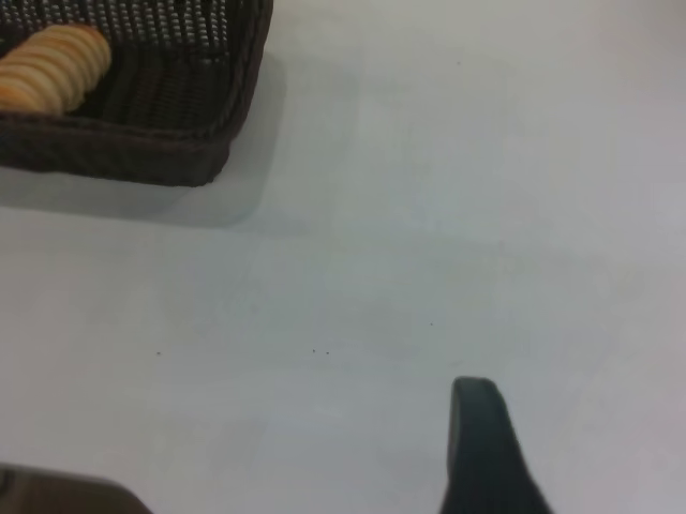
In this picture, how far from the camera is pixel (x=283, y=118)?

57.0 cm

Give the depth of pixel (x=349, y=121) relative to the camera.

57.1 cm

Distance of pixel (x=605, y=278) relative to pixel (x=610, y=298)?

1.6 cm

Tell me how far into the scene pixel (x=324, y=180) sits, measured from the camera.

53.7 cm

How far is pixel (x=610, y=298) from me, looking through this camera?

49.0 cm

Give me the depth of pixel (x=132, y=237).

50.2 cm

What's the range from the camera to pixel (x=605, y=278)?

49.8 cm

